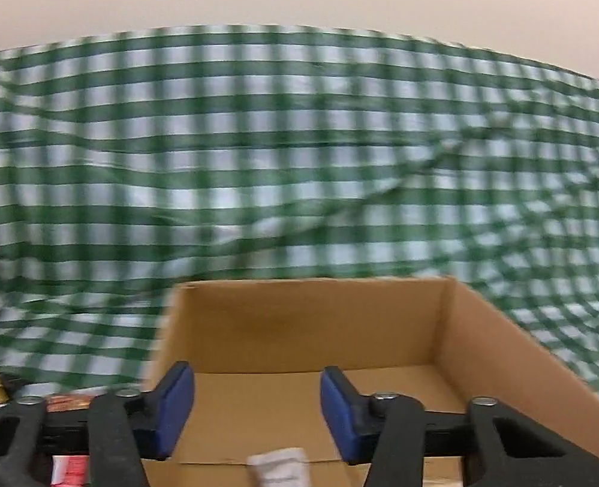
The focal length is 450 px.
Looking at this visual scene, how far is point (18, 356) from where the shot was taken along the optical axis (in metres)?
0.47

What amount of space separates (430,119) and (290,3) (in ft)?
1.12

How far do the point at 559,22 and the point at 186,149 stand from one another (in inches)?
36.22

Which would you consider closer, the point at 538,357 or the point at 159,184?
the point at 538,357

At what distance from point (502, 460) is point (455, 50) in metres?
0.82

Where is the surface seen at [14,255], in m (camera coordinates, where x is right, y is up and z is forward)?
(-0.434, -0.014, 0.589)

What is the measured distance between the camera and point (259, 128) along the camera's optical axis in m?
0.67

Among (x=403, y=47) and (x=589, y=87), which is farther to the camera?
(x=589, y=87)

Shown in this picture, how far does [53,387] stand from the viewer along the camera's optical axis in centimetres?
42.8

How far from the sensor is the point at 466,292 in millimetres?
424

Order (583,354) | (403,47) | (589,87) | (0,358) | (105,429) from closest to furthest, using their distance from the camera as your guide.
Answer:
(105,429) → (0,358) → (583,354) → (403,47) → (589,87)

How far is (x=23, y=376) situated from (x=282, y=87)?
0.55 m

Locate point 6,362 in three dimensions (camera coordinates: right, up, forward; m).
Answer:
(-0.359, -0.144, 0.454)

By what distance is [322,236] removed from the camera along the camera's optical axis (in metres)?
0.68

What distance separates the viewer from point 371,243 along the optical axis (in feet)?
2.28

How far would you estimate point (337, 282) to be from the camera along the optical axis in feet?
1.42

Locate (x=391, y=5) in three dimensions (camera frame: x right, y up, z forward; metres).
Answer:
(0.191, 0.474, 0.793)

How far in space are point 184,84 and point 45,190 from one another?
265 mm

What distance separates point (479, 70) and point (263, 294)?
0.61m

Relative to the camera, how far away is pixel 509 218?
0.72 metres

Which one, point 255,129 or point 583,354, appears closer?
point 583,354

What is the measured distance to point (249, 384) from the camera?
43.5cm

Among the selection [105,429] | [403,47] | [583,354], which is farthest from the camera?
[403,47]
